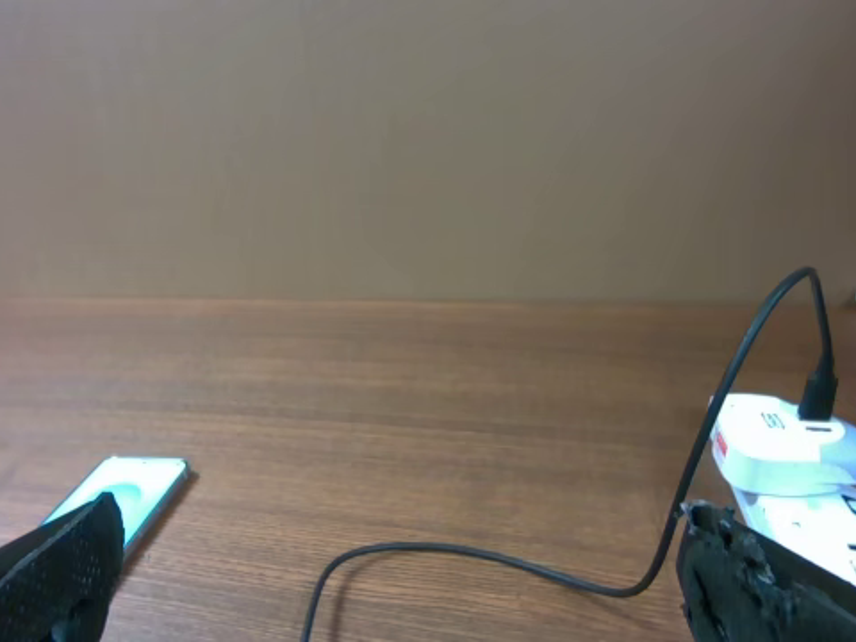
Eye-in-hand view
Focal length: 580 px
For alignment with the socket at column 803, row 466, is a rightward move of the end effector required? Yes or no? Yes.
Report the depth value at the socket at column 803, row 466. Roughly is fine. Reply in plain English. Seen from the camera, the socket at column 803, row 466 lies at a depth of 302 millimetres.
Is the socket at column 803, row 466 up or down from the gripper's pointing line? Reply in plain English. In the tool frame, pointing straight at the socket at column 803, row 466 requires the gripper to move down.
